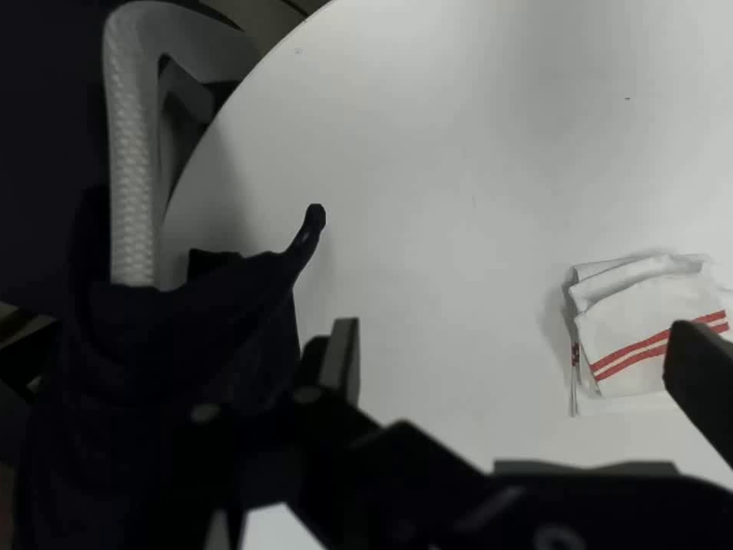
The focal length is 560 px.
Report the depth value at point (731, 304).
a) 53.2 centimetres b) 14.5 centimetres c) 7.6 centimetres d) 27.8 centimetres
a) 53.2 centimetres
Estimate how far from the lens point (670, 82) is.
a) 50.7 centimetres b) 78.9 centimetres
a) 50.7 centimetres
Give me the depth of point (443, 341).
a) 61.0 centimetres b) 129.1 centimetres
a) 61.0 centimetres
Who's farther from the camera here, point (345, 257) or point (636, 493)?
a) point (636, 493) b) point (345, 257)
b) point (345, 257)
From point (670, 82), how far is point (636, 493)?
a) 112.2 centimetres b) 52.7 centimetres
b) 52.7 centimetres
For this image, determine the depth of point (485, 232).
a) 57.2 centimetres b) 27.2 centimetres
a) 57.2 centimetres
